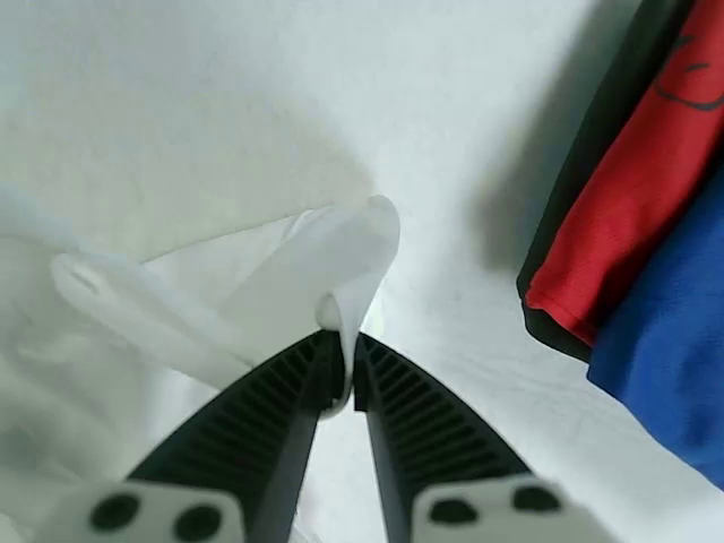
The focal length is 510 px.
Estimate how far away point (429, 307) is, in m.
0.232
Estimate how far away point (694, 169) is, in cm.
17.1
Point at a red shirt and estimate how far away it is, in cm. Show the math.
Position in the image: (639, 189)
Edges: (612, 145), (693, 195)
Size in pixels = √((693 - 612)² + (195 - 145)²) = 95 px
Physical size ≈ 3.1 cm
Depth = focal length · physical size / size in pixels = 510 · 3.1 / 95 = 16.6 cm
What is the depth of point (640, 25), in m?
0.190
